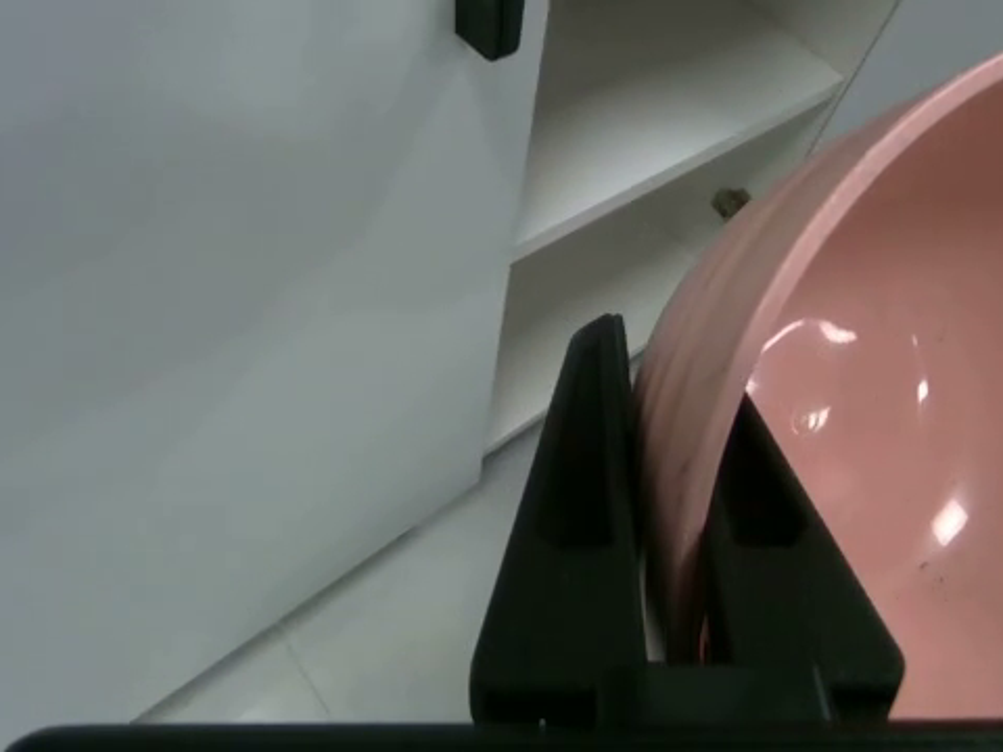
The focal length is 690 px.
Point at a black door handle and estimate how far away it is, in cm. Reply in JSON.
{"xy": [487, 34], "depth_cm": 23.2}
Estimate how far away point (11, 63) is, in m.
0.160
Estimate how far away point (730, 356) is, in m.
0.088
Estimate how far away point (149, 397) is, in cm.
26.9
